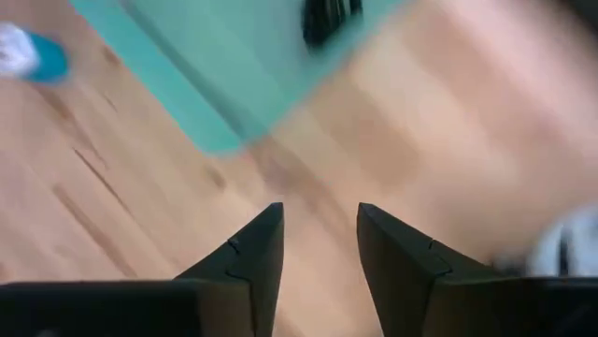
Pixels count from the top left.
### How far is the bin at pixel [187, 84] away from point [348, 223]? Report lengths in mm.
178

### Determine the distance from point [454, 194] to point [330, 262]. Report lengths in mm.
111

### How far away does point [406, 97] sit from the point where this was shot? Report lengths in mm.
233

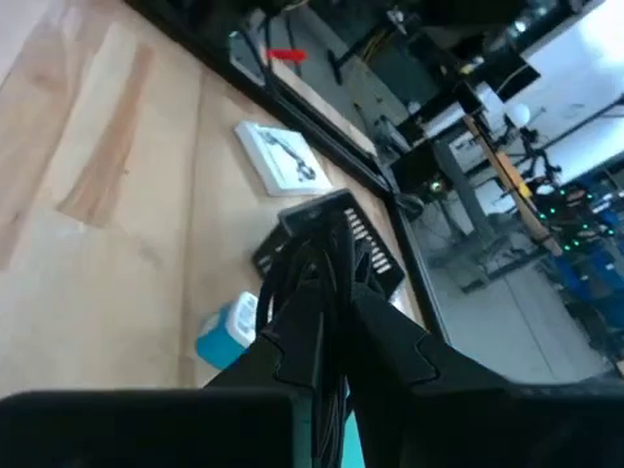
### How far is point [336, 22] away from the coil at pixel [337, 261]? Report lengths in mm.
5071

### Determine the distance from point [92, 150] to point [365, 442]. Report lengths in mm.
268

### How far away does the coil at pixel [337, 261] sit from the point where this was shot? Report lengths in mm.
106

